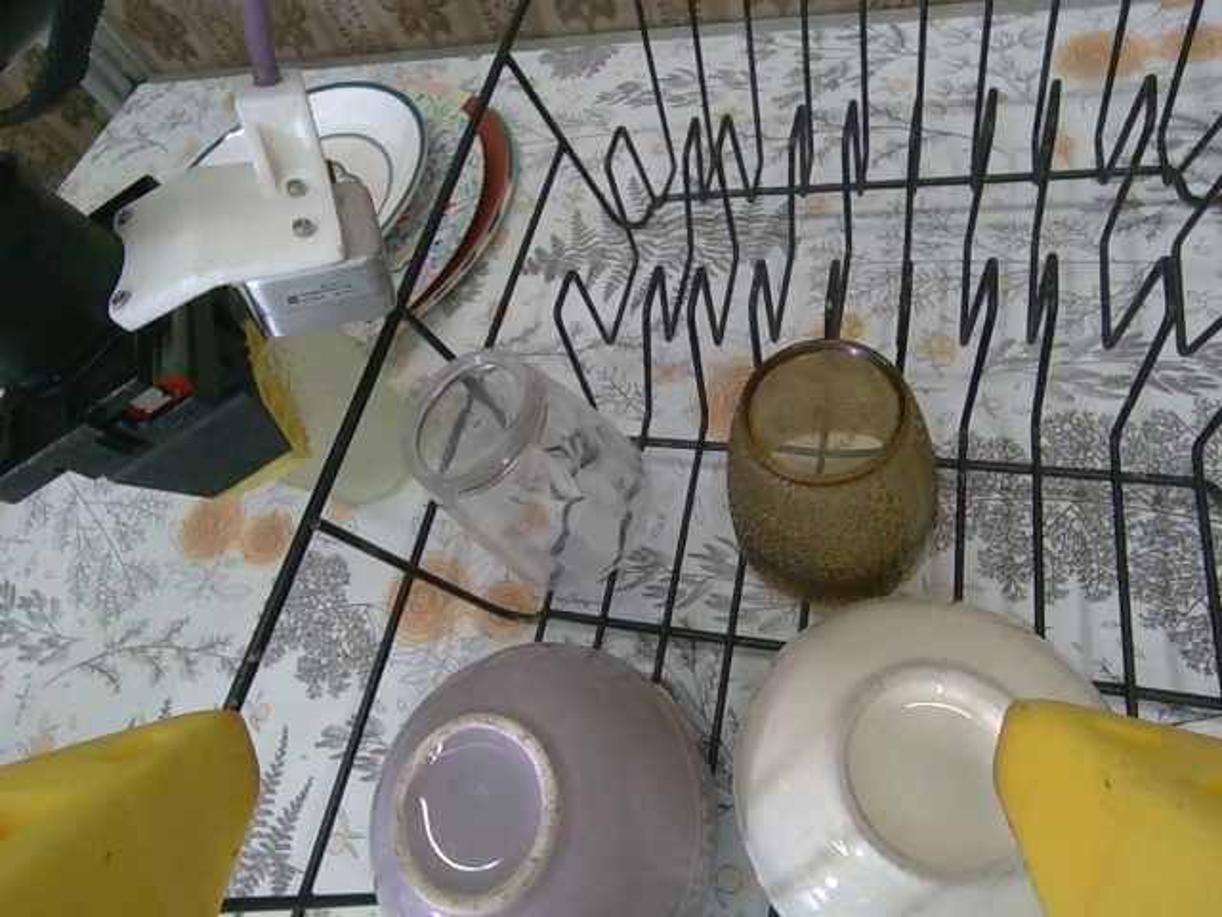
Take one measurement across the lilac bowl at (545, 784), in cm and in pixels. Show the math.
True span ≈ 10.2 cm
Edge pixels: (380, 780), (711, 780)
Span in the image = 711 − 380 = 331 px
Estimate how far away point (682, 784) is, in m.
0.22
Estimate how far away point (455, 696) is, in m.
0.23
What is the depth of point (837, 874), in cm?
18.4
